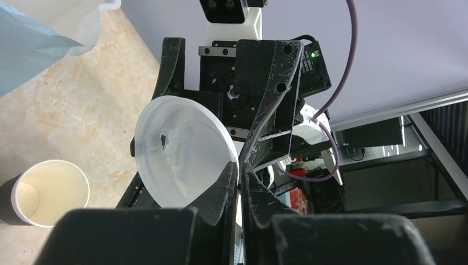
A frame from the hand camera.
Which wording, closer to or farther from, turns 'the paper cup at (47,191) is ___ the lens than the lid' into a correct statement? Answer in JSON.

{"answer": "farther from"}

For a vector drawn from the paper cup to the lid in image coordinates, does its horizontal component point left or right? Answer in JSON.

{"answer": "right"}

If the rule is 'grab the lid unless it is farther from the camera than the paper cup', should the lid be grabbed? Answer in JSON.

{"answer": "yes"}

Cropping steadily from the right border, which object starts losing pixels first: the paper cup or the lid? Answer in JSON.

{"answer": "the lid"}

